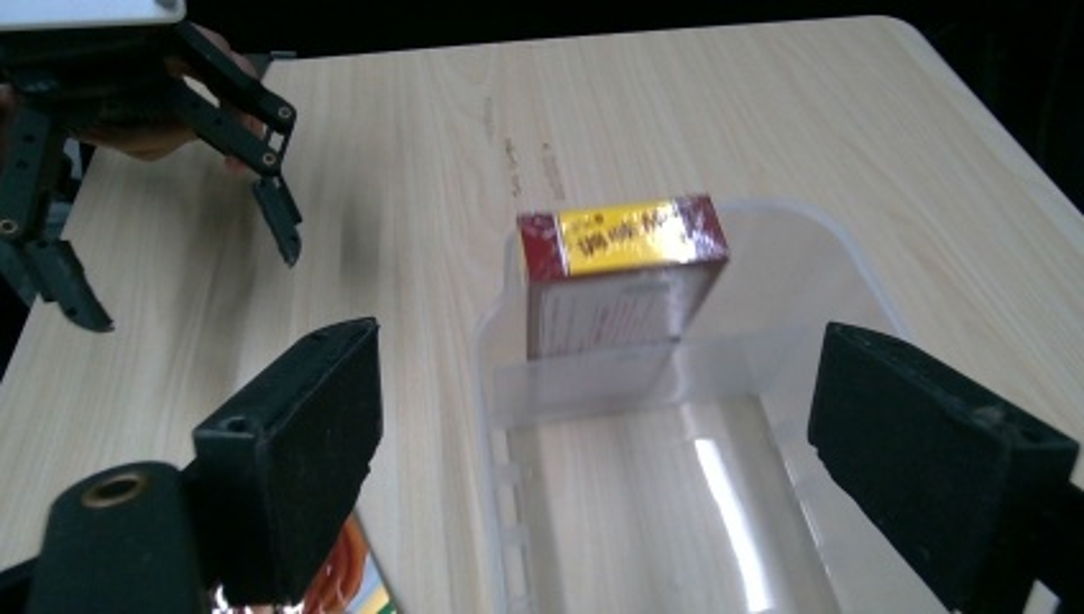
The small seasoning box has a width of 2.3 inches.
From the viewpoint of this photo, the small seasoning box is 6.1 inches away.
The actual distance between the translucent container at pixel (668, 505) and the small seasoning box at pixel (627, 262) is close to 5.2 inches.
